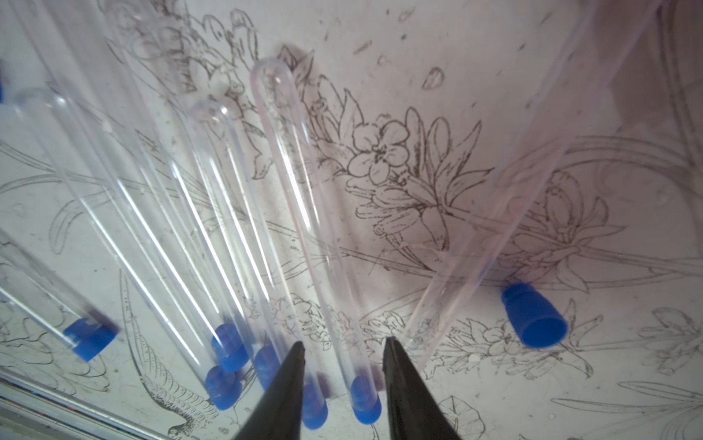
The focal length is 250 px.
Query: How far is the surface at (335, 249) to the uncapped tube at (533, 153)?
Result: approx. 7.8 cm
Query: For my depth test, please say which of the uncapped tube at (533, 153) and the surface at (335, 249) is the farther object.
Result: the surface at (335, 249)
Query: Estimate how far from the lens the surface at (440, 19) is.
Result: approx. 7.1 cm
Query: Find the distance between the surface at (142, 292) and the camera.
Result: approx. 13.1 cm
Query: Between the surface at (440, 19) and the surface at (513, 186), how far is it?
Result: approx. 5.6 cm
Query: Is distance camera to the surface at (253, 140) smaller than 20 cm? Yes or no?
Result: yes
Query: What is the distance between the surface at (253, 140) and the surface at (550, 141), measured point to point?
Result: approx. 10.1 cm
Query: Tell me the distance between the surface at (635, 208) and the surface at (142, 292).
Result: approx. 21.7 cm
